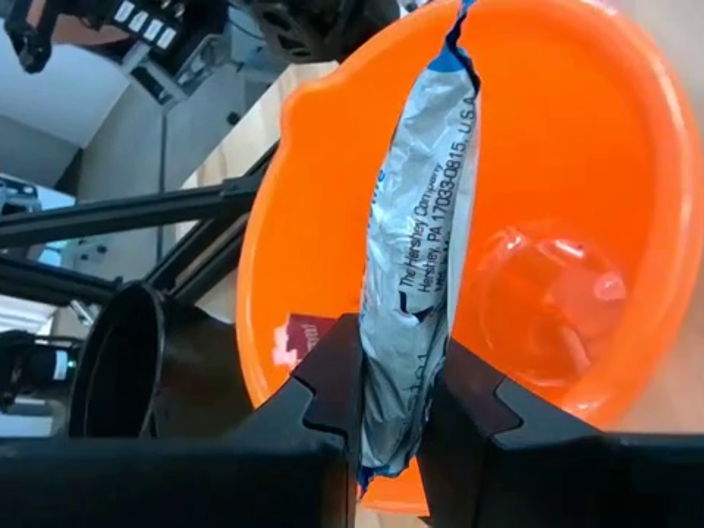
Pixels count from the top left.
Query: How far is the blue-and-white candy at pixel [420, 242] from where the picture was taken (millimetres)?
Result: Roughly 75 millimetres
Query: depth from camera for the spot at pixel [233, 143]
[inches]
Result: Roughly 22.0 inches
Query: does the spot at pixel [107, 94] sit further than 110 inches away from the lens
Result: Yes
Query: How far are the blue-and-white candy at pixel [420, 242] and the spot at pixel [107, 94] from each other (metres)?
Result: Roughly 4.879 metres
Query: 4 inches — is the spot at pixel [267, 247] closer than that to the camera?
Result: No
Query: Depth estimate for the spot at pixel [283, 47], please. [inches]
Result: Roughly 12.2 inches
